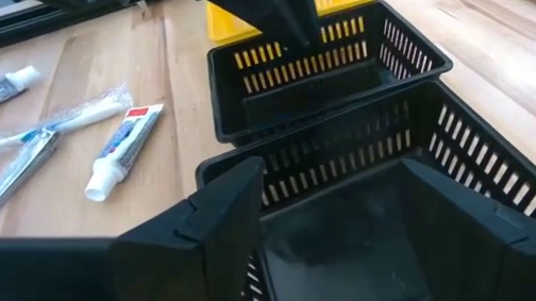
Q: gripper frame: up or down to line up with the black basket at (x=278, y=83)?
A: down
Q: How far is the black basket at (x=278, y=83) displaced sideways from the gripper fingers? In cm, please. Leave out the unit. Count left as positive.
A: 3.5
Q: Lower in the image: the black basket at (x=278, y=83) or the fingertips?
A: The fingertips
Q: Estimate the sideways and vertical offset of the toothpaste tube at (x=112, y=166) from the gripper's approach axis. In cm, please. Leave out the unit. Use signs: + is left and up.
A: [15.6, -7.4]
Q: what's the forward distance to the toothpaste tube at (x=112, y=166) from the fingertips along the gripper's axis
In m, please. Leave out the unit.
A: 0.133
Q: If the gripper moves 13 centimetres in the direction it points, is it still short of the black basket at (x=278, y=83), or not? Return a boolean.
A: True
